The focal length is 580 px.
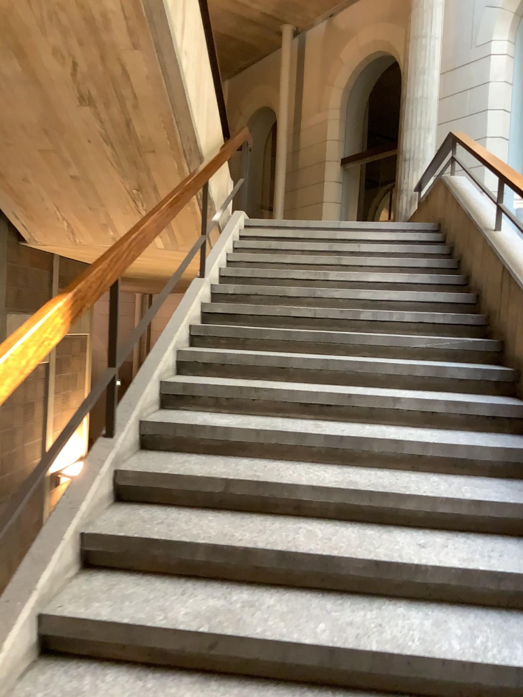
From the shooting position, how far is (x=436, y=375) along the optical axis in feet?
10.5

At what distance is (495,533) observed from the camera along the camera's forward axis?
2.32 meters

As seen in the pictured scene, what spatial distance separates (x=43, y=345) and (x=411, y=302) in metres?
2.86

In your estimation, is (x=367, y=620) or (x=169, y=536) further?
(x=169, y=536)

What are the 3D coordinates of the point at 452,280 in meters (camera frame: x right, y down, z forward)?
(1.47, -0.46, 4.44)

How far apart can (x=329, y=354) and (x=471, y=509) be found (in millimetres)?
1363

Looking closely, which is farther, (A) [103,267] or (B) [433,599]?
(A) [103,267]

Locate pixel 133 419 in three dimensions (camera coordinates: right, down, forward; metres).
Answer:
(-0.60, 0.37, 2.74)

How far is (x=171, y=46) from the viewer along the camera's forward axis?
4.02 m

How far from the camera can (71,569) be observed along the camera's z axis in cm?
209

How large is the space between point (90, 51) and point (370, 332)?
8.76 feet

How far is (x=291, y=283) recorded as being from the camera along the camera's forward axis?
4.46 m

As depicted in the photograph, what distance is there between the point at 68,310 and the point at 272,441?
3.89ft

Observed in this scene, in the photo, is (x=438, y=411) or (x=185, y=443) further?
(x=438, y=411)

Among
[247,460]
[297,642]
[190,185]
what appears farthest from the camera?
[190,185]

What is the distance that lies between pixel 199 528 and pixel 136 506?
35 cm

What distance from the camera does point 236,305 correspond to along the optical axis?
4.18 metres

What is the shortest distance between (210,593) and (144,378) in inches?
49.6

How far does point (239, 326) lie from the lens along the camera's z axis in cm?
387

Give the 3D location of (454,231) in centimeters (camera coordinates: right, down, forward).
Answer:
(162, -91, 483)

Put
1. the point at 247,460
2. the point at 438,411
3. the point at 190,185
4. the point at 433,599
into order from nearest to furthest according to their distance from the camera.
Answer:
the point at 433,599 < the point at 247,460 < the point at 438,411 < the point at 190,185

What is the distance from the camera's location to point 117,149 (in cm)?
477

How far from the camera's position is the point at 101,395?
99.2 inches
